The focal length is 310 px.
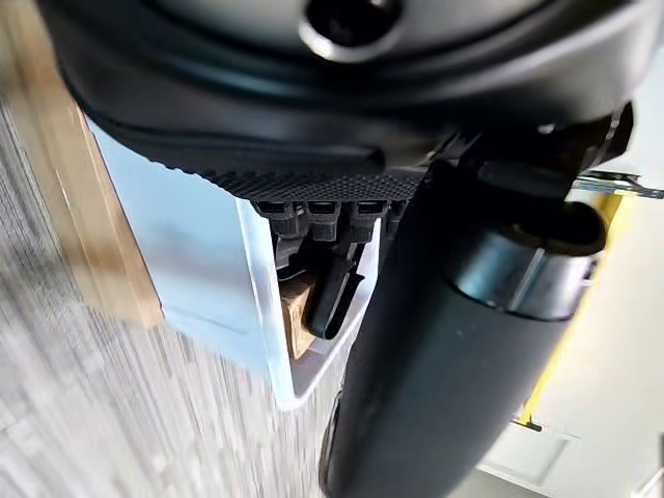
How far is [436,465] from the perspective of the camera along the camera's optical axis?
0.06m

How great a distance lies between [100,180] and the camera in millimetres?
484

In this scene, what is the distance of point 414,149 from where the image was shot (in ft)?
0.18

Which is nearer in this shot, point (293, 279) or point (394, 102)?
point (394, 102)

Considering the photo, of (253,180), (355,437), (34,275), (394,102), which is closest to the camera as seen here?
(394,102)

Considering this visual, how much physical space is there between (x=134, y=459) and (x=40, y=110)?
2.832 feet

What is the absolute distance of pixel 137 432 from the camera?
841 mm

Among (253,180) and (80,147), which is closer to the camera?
(253,180)

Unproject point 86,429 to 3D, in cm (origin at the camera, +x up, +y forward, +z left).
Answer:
(-37.9, 71.8, 60.4)

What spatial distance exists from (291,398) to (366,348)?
515mm

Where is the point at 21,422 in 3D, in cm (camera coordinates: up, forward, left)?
(-30.7, 59.6, 63.7)

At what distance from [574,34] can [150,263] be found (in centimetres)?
65.4

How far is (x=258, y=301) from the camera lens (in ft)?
1.37

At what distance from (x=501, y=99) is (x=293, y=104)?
0.098ft

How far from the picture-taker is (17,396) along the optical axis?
58.4 centimetres

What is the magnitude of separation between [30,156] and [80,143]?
16.1cm

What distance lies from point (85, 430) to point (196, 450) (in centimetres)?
43.9

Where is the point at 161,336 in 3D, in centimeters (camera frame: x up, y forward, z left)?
(-19.6, 84.9, 50.6)

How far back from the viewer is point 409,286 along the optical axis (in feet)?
0.18

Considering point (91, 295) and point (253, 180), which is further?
point (91, 295)

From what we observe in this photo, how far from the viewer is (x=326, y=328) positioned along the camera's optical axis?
59.7 centimetres

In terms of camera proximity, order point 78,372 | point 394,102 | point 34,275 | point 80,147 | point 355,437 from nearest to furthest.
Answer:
point 394,102
point 355,437
point 80,147
point 34,275
point 78,372

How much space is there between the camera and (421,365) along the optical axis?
0.05 m
